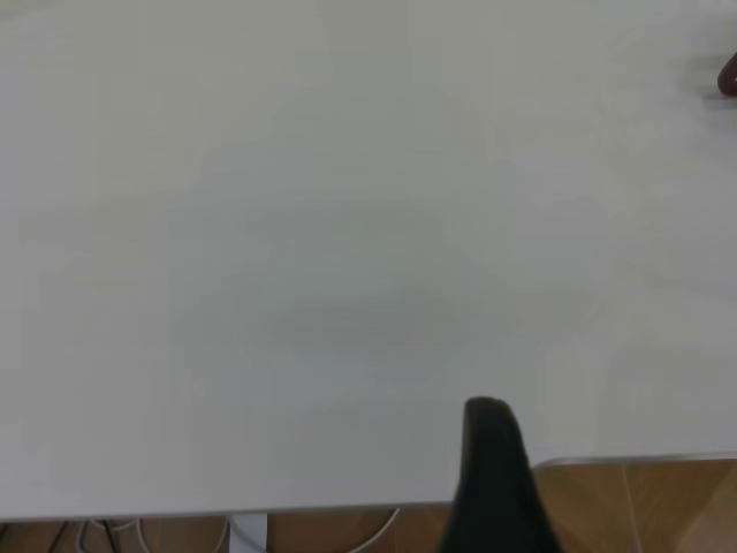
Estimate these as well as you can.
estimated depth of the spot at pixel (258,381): 483mm.
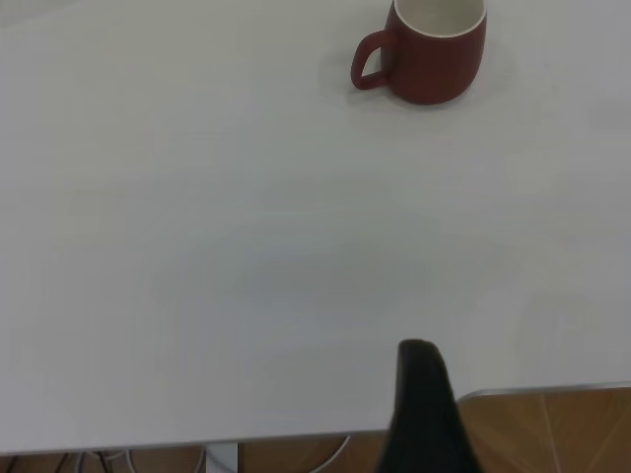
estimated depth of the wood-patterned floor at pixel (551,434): 1265mm.
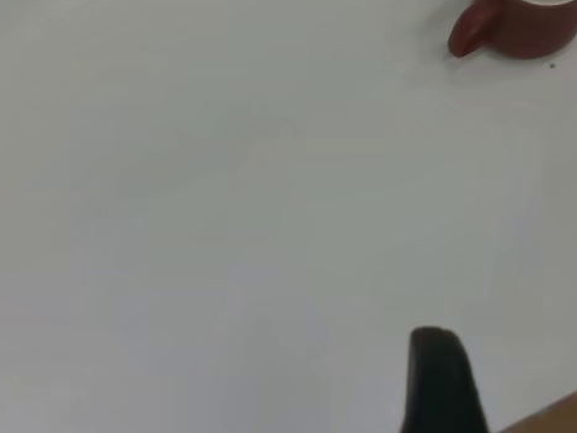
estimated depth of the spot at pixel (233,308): 617mm.
